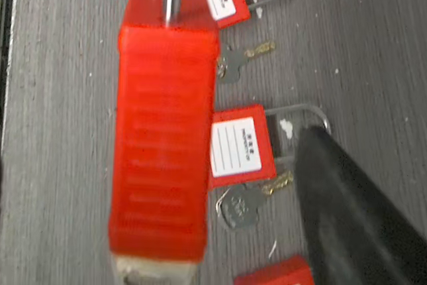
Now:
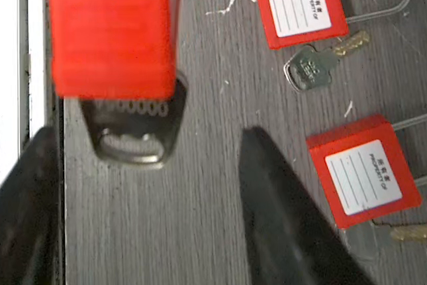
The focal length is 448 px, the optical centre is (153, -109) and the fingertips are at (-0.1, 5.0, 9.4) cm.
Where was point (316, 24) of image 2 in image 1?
[248, 165]
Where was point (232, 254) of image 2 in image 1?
out of view
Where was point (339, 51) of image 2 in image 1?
[266, 189]
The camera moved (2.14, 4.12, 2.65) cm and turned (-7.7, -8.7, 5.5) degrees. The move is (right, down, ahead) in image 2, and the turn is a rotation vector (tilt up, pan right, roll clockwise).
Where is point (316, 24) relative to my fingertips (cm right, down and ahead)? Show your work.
In image 1: (248, 165)
Lens distortion: small, but non-square pixels can throw off triangulation
Estimated depth: about 25.1 cm
Right of the camera: about 9.1 cm
Down from the camera: about 7.0 cm
Offset = (right, down, depth) - fingertips = (9.1, 7.0, 25.1) - (-0.1, 5.0, 9.4) = (9.2, 2.0, 15.7) cm
Between the fingers? no
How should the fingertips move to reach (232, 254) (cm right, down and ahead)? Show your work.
In image 1: out of view, so can't triangulate
Estimated depth: about 25.8 cm
Right of the camera: about 4.6 cm
Down from the camera: about 19.6 cm
Offset = (right, down, depth) - fingertips = (4.6, 19.6, 25.8) - (-0.1, 5.0, 9.4) = (4.7, 14.6, 16.4) cm
Between the fingers? no
